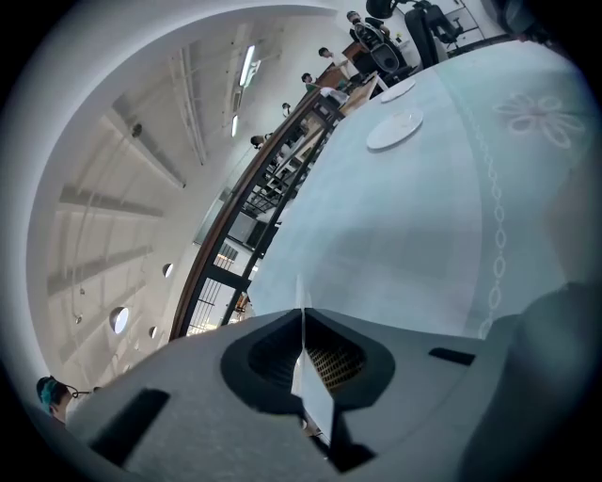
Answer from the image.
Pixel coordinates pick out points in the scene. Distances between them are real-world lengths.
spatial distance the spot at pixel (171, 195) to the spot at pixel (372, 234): 623 cm
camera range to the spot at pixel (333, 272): 23 cm
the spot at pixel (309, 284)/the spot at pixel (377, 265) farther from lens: the spot at pixel (309, 284)
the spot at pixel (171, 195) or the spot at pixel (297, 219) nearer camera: the spot at pixel (297, 219)
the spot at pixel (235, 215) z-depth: 59 cm
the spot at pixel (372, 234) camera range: 20 cm
